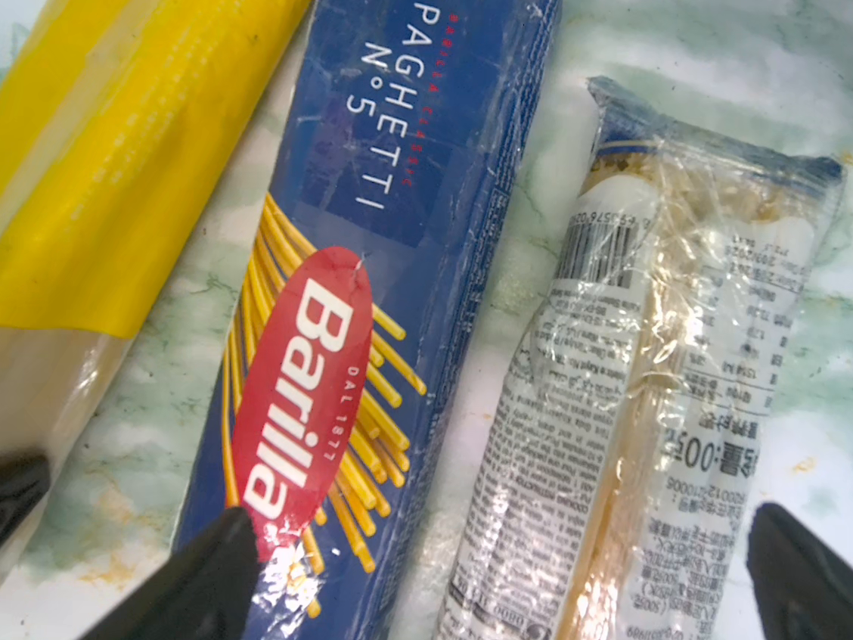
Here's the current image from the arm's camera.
Hand cam up/down from the gripper's centerline for the blue Barilla pack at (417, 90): Up.
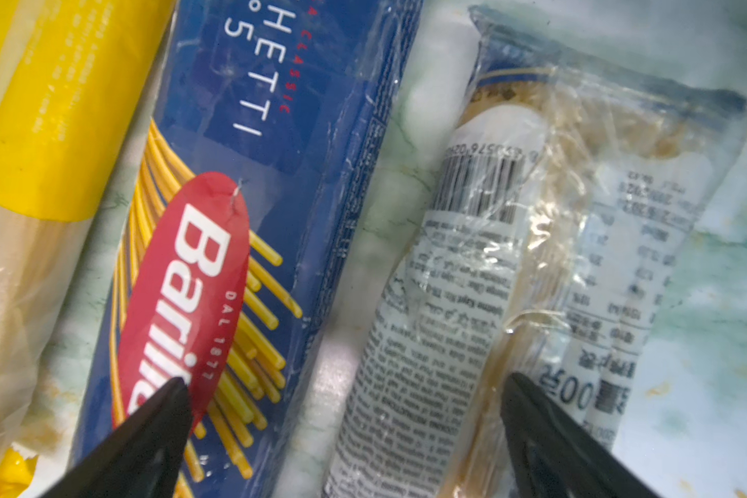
Hand cam up/down from the gripper's centerline for the white label at (446, 295): Up.
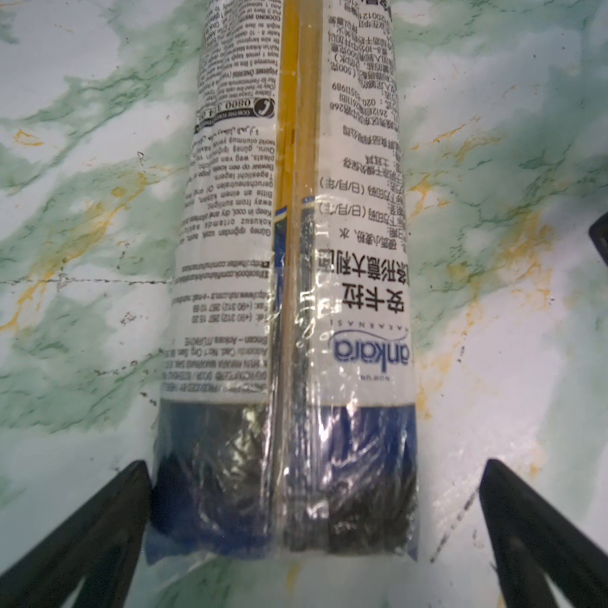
Hand cam up/down from the gripper's centerline for the white label at (217, 355): Up.
